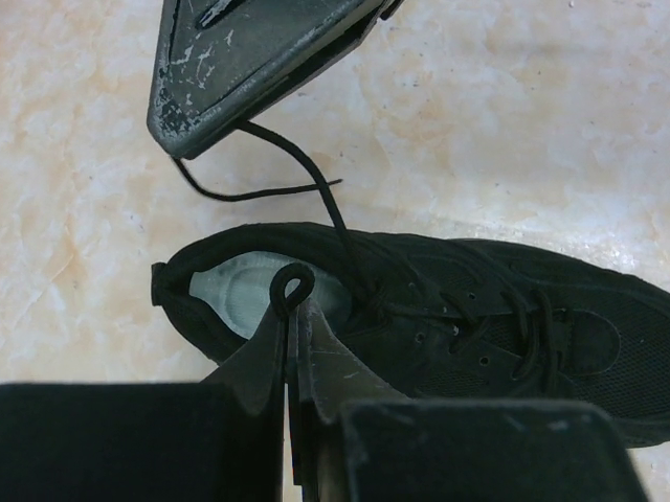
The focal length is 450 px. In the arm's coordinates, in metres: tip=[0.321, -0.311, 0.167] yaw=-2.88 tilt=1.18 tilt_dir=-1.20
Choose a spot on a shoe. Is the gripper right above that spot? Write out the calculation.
Shoe: at (474, 318)
Going straight down, the gripper lands at: (356, 348)
Error right in the image: about 0.062 m
Error up in the image: about 0.004 m
Image right, in the arm's axes = (cos(yaw), sin(yaw)) = (cos(-2.88), sin(-2.88)) = (-0.966, -0.259)
Image up, in the arm's axes = (-sin(yaw), cos(yaw)) = (0.259, -0.966)
Move = error right * image right + error up * image up = 0.062 * (-0.966, -0.259) + 0.004 * (0.259, -0.966) = (-0.059, -0.020) m
Target = tip + move = (0.321, -0.311) + (-0.059, -0.020) = (0.262, -0.331) m
Length of the move = sqrt((-0.059)^2 + (-0.020)^2) = 0.062 m
Lined up (within 0.02 m)? 0.062 >= 0.02, so no
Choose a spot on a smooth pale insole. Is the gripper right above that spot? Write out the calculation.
Smooth pale insole: at (230, 287)
Going straight down, the gripper lands at: (356, 348)
Error right in the image: about -0.051 m
Error up in the image: about 0.024 m
Image right, in the arm's axes = (cos(yaw), sin(yaw)) = (cos(-2.88), sin(-2.88)) = (-0.966, -0.259)
Image up, in the arm's axes = (-sin(yaw), cos(yaw)) = (0.259, -0.966)
Move = error right * image right + error up * image up = -0.051 * (-0.966, -0.259) + 0.024 * (0.259, -0.966) = (0.055, -0.010) m
Target = tip + move = (0.321, -0.311) + (0.055, -0.010) = (0.376, -0.321) m
Length of the move = sqrt(0.055^2 + (-0.010)^2) = 0.056 m
Lined up (within 0.02 m)? 0.056 >= 0.02, so no
